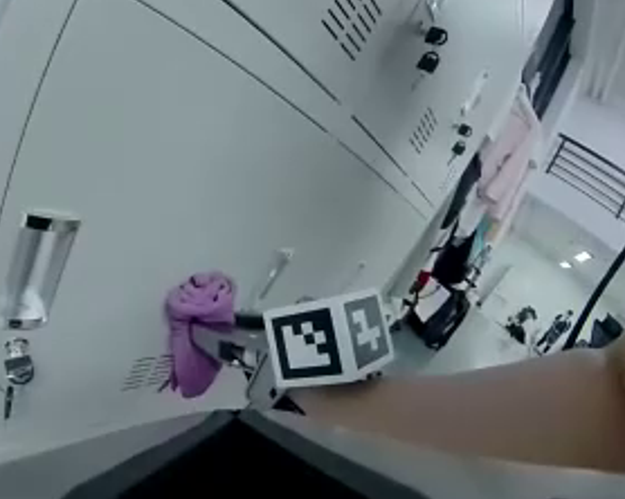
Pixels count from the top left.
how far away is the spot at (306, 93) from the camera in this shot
Close to 30.1 centimeters.
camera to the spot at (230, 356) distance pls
About 30.6 centimeters.
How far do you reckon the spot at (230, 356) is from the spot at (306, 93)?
Approximately 25.7 centimeters.
